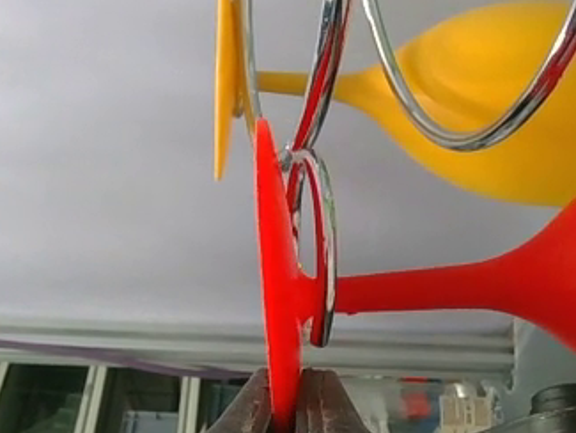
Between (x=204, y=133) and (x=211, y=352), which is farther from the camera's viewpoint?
(x=211, y=352)

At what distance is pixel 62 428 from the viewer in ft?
7.453

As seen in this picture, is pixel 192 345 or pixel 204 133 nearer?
pixel 204 133

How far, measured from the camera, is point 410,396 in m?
0.666

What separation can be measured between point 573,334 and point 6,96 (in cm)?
42.4

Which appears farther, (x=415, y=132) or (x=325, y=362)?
(x=325, y=362)

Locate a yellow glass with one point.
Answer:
(498, 89)

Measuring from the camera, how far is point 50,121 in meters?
0.489

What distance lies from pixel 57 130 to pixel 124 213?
0.275 feet

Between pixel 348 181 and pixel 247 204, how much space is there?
0.260 feet

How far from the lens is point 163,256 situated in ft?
1.906

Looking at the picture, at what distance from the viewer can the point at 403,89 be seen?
0.244 meters

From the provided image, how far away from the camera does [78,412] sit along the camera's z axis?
2.313 m

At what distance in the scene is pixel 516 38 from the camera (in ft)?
0.826

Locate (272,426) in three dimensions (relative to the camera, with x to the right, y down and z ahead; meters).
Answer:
(-0.003, 0.034, 0.109)

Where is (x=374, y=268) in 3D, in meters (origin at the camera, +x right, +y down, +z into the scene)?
(0.074, 0.045, 0.593)

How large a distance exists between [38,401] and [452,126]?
235.5 centimetres

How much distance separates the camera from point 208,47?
0.451 metres
